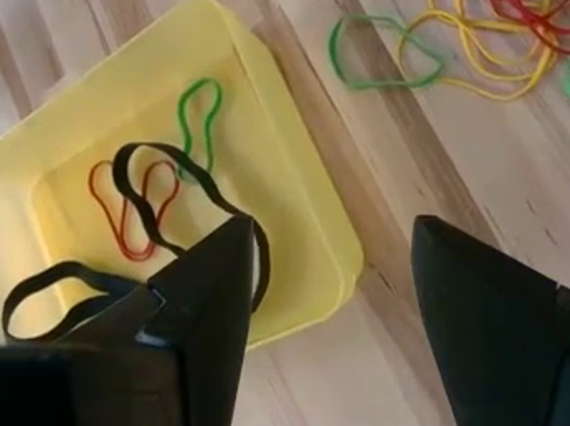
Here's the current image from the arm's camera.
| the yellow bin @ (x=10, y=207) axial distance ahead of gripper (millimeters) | 280 |
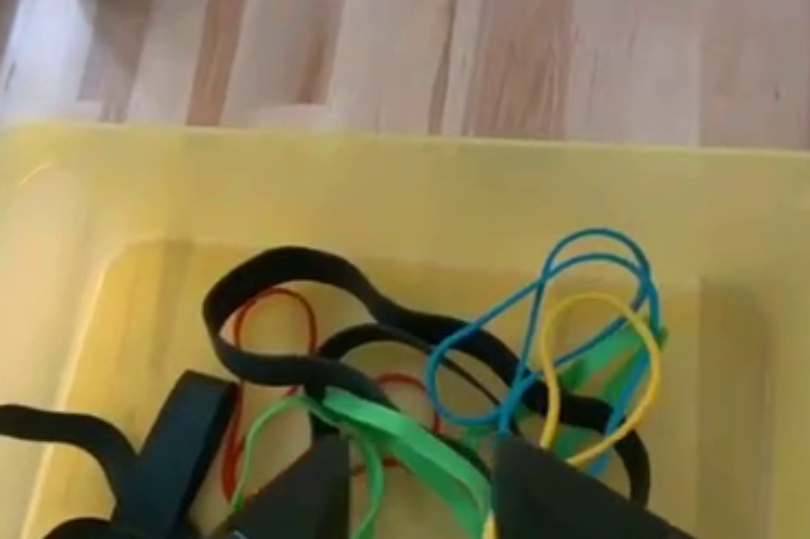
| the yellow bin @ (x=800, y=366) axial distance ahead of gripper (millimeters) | 95 |
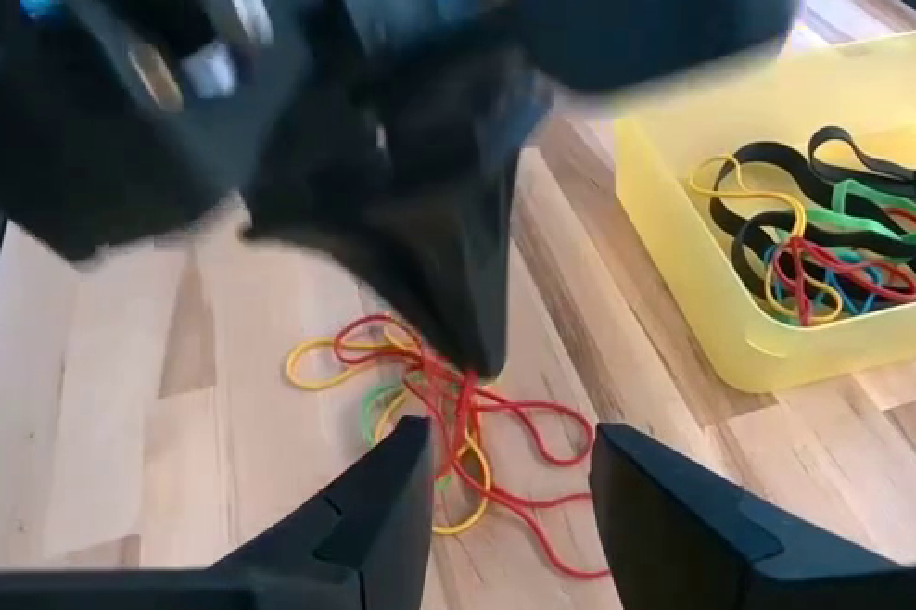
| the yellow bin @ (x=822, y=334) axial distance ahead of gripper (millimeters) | 135 |
